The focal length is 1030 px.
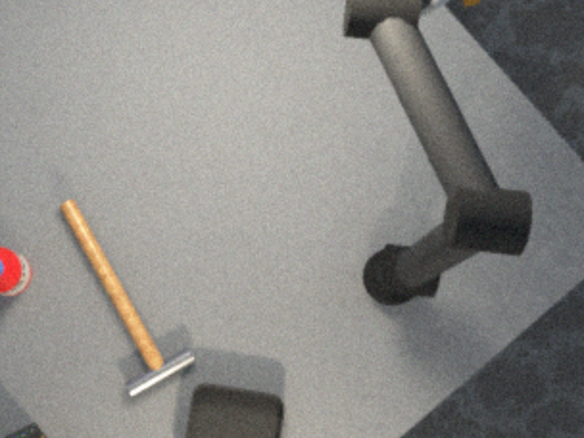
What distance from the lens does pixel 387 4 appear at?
1.104 meters

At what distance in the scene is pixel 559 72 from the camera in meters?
2.353

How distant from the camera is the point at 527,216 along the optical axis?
3.468 feet

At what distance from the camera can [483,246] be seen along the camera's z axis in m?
1.069

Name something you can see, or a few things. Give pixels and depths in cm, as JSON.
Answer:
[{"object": "bottle", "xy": [2, 271], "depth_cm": 144.2}, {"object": "hammer", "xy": [125, 310], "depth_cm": 155.3}]

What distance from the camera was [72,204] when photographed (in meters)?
1.567

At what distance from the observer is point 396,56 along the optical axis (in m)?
1.103
